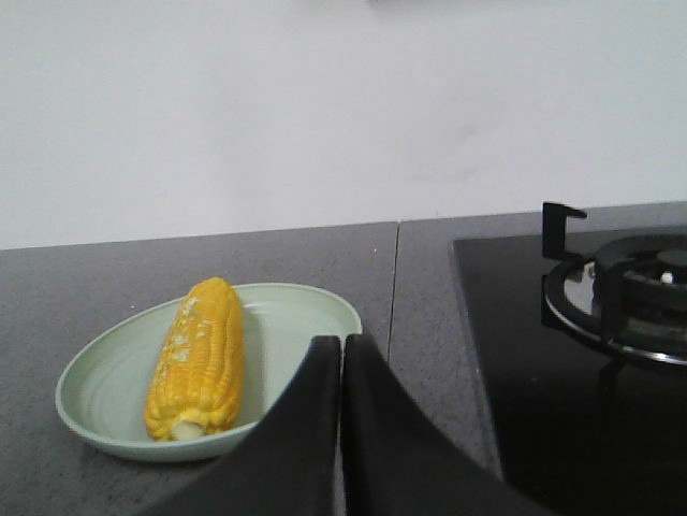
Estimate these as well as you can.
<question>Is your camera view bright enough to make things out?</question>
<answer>Yes, the scene is lit well enough to see clearly, though the dark areas at the bottom and right show little detail.</answer>
<question>30 inches — is the gas burner at x=633, y=291 closer than that to the camera?</question>
<answer>Yes.</answer>
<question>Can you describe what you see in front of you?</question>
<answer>A yellow corn cob lies in a pale green dish on a dark speckled countertop, beside a black stovetop with a burner on the right and a plain white wall behind.</answer>
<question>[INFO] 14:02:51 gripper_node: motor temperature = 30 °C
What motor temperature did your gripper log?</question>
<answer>30 °C</answer>
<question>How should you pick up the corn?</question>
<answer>Close the gripper gently across the narrow width of the cob near its middle, then lift it straight up out of the dish.</answer>
